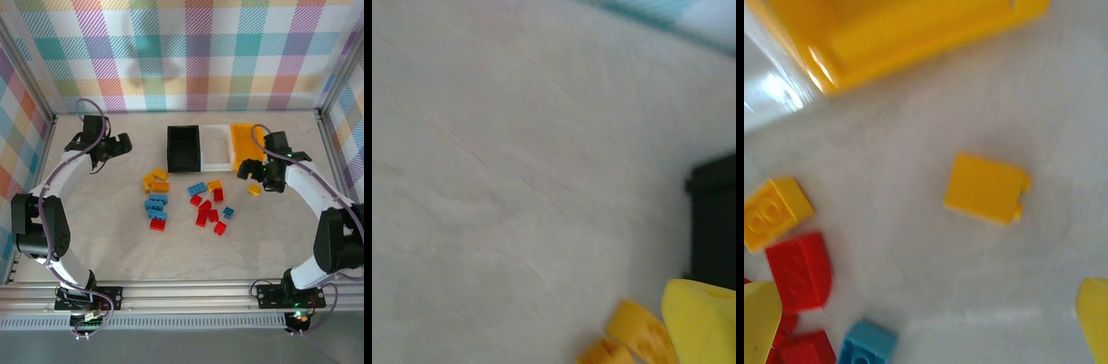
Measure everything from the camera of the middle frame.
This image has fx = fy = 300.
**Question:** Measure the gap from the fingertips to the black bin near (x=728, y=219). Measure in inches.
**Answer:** 9.0 inches

